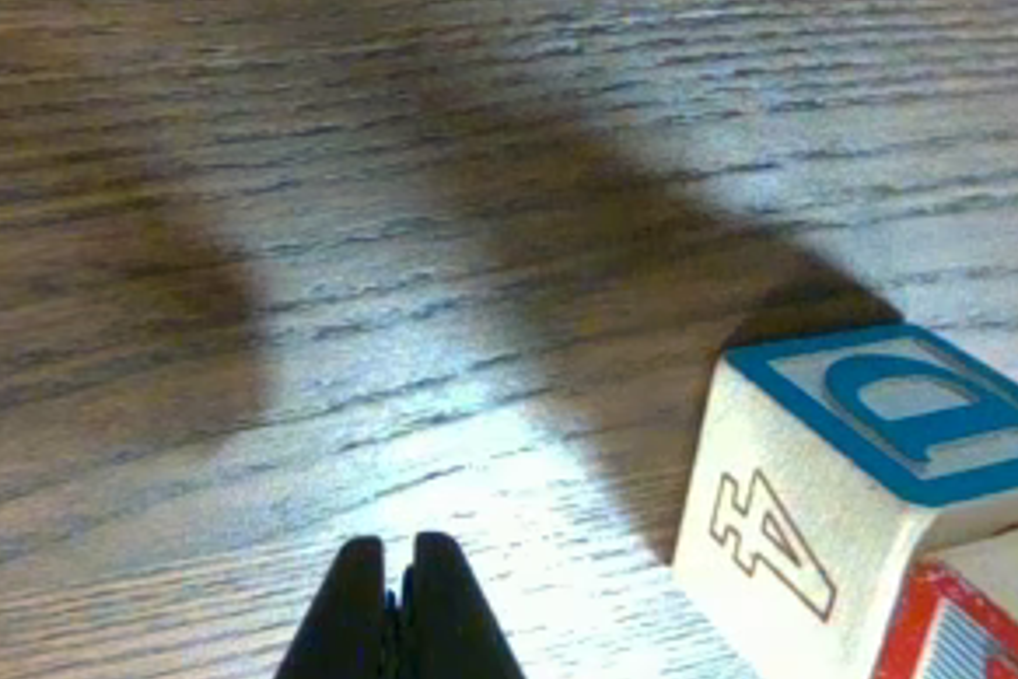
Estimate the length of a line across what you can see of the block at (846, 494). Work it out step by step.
True size ≈ 4.0 cm
Opposite edges: (711, 618), (985, 368)
Apparent size = √((985 - 711)² + (618 - 368)²) = 371 px
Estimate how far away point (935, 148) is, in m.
0.127
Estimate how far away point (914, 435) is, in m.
0.111
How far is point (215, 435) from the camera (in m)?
0.104
